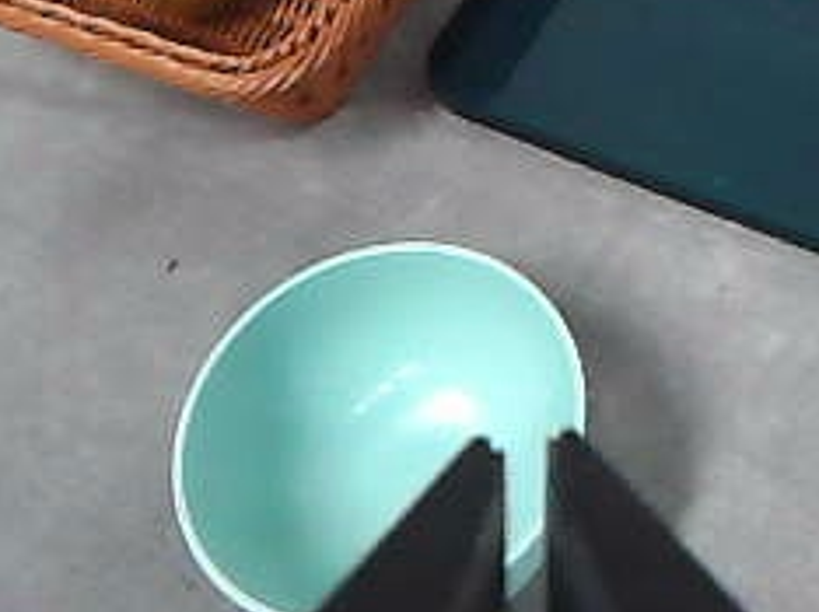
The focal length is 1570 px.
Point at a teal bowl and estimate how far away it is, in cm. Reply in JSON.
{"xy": [400, 351], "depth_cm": 48.6}
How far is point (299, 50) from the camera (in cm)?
53.2
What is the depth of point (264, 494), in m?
0.46
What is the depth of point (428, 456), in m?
0.48
